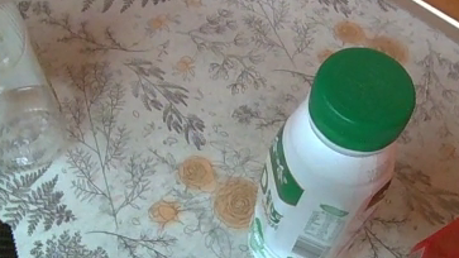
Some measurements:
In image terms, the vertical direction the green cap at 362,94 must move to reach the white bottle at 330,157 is down.
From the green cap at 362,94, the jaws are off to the left as seen in the photo.
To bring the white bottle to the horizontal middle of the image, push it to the left.
